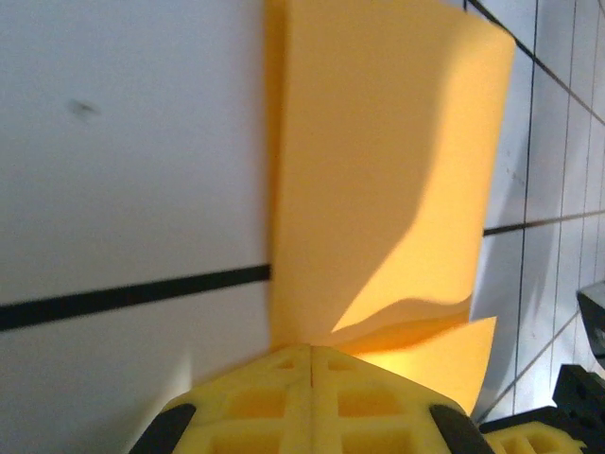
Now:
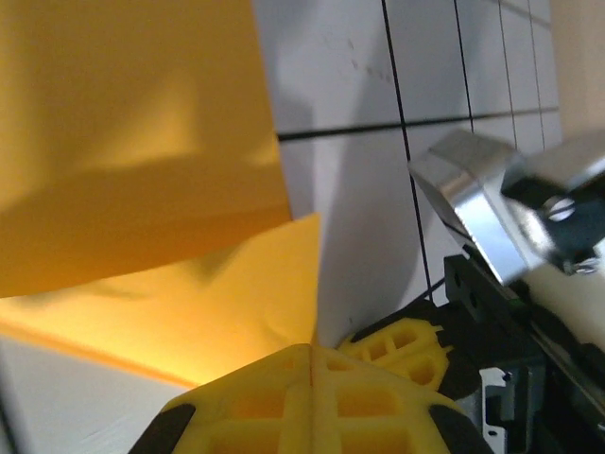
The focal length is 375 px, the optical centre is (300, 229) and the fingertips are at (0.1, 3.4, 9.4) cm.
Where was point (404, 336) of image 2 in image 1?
[541, 441]
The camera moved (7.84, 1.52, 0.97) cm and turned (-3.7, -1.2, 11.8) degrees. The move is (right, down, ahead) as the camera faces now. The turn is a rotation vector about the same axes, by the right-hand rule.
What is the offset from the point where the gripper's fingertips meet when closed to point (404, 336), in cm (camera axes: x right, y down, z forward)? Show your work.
Match in image 1: (541, 441)
Lens distortion: small
Without the rotation = (541, 441) rotated by (3.7, 1.2, -11.8) degrees = (580, 360)
Shift in x = 580 - 404 = 176 px
Pixels from centre = 580 - 300 = 280 px
Depth = (focal length × move right - pixels from centre × move ahead) / shift = (375 × 7.84 - 280 × 0.97) / 176 = (2940 - 271.6) / 176 = 2668.4 / 176 = 15.2 cm
Right of the camera = (x - centre x) × depth / focal length = (404 - 300) × 15.2 / 375 = 4.2 cm
Down from the camera = (y - centre y) × depth / focal length = (336 - 229) × 15.2 / 375 = 4.3 cm
From the fingertips = (right, down, depth) - fingertips = (4.2, 4.3, 15.2) - (0.1, 3.4, 9.4) = (4.1, 0.9, 5.8) cm
Between the fingers? no
